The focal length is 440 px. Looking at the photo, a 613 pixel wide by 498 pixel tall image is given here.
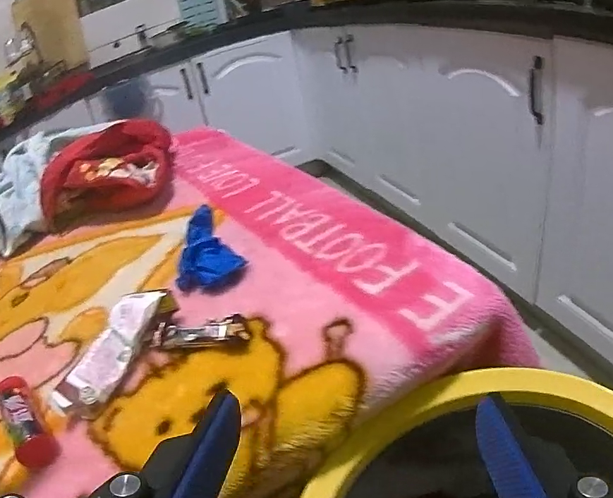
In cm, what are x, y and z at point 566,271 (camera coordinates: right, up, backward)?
(51.3, -3.5, -75.0)

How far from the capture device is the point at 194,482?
81 mm

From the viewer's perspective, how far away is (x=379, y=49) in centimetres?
109.0

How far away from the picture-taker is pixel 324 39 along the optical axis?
4.519 ft

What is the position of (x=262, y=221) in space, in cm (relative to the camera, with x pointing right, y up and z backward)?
(-4.8, 3.0, -46.4)

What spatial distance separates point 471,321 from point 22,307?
48.3 centimetres

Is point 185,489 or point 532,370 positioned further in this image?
point 532,370

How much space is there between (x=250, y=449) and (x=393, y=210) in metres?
1.27

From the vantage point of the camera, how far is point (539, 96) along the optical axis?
0.65 meters

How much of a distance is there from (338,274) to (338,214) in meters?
0.10

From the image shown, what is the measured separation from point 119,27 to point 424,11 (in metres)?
1.60

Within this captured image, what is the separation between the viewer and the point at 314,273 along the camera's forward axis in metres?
0.36

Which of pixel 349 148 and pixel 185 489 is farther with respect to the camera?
pixel 349 148

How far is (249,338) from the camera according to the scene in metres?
0.31

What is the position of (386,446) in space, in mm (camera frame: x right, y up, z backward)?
(54, -139, -279)

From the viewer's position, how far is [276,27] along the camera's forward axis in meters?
1.57

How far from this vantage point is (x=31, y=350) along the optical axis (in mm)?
362

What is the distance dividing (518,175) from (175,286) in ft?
2.30

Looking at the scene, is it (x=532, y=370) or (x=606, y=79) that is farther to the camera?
(x=606, y=79)

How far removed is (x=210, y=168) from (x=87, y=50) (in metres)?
1.68

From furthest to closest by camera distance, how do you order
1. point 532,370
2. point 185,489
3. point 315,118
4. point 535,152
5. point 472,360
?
point 315,118 → point 535,152 → point 472,360 → point 532,370 → point 185,489

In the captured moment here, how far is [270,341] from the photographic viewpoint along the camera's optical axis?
12.03 inches

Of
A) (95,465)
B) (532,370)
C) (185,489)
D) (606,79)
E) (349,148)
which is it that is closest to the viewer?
(185,489)
